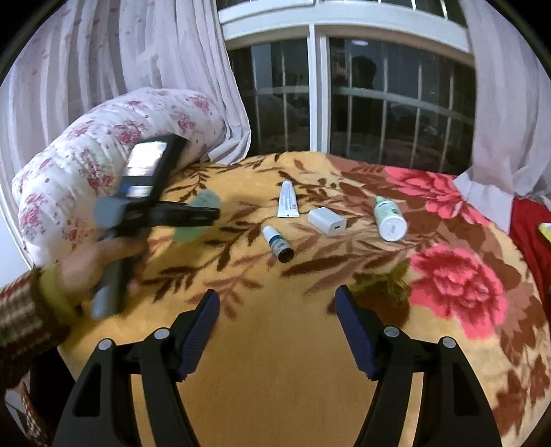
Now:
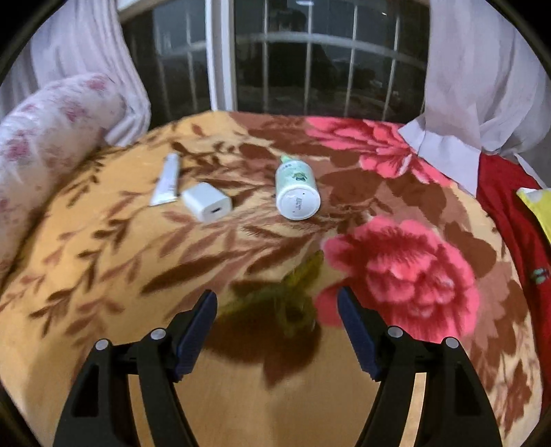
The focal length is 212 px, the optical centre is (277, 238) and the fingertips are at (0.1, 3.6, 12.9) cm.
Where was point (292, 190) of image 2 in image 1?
[391, 219]
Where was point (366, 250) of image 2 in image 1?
[433, 262]
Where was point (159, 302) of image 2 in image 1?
[298, 282]
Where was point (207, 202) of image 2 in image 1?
[333, 220]
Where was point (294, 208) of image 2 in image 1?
[389, 232]
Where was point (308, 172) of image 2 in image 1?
[398, 209]
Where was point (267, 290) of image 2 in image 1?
[377, 279]
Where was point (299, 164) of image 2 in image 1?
[391, 203]
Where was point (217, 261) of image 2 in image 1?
[343, 259]
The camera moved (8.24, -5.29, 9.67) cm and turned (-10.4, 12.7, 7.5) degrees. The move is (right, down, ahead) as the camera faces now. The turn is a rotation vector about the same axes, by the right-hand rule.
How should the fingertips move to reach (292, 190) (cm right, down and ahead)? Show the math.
In image 1: (391, 219)
Lens distortion: too large to triangulate
Depth by eye ≈ 20.9 cm
Right of the camera ≈ 1.6 cm
Down from the camera ≈ -4.9 cm
From the fingertips = (right, down, depth) − fingertips = (1.6, -4.9, 20.9) − (0.1, 3.6, 12.9) = (1.5, -8.5, 8.0) cm
Would closing now pinch that exact spot? no
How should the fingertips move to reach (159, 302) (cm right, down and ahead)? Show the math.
In image 1: (298, 282)
Lens distortion: too large to triangulate
Depth by eye ≈ 16.9 cm
Right of the camera ≈ -11.0 cm
Down from the camera ≈ 5.9 cm
From the fingertips = (right, down, depth) − fingertips = (-11.0, 5.9, 16.9) − (0.1, 3.6, 12.9) = (-11.1, 2.3, 4.0) cm
Would closing now pinch that exact spot? no
